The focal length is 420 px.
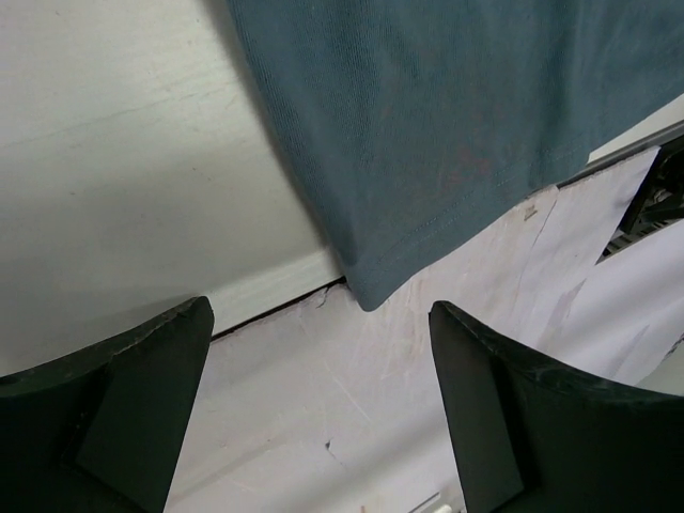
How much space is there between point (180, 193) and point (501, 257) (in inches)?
7.46

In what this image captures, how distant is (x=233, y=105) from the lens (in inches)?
4.77

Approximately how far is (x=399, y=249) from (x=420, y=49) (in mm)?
84

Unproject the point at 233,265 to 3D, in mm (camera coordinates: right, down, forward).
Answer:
(-37, 2, 155)

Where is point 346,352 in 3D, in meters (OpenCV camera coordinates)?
(0.007, 0.049, 0.225)

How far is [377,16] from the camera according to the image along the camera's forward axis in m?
0.123

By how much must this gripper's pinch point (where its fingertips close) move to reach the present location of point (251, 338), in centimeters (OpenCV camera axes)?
(-3.0, 1.7, 3.2)

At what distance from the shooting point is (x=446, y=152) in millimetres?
173

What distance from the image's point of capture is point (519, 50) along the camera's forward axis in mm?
159

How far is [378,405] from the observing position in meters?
0.289

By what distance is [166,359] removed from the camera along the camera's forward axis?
0.364 feet

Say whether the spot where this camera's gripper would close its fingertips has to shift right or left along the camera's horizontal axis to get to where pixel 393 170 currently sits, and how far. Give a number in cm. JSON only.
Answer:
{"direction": "right", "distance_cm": 2.9}

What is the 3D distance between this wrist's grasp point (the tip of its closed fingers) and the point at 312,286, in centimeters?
3.5

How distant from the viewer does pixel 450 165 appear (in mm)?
178

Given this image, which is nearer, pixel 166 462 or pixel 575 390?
pixel 575 390

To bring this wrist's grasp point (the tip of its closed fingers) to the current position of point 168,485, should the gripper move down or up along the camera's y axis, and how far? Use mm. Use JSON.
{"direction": "down", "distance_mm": 45}

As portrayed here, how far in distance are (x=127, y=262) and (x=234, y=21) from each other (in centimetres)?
7.8

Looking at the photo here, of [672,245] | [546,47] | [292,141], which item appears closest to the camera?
[292,141]

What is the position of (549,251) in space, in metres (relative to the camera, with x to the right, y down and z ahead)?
(0.143, -0.006, 0.276)

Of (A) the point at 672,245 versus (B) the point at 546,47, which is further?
(A) the point at 672,245

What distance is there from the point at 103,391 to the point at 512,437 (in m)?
0.080

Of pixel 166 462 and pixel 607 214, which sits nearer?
pixel 166 462

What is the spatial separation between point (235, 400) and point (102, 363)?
0.124 meters

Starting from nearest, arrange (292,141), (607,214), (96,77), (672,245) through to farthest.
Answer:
(96,77), (292,141), (607,214), (672,245)

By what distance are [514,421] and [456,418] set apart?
1.58 inches

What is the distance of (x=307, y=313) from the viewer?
0.621 ft

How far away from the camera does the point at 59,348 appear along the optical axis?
0.455 ft
